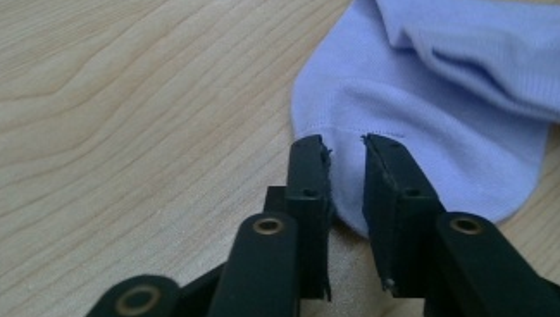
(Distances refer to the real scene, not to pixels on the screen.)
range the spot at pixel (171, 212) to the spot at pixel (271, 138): 0.04 m
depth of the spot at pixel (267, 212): 0.07 m
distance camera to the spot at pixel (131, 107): 0.13 m
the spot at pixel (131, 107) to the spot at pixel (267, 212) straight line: 0.08 m
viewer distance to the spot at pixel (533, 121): 0.10 m
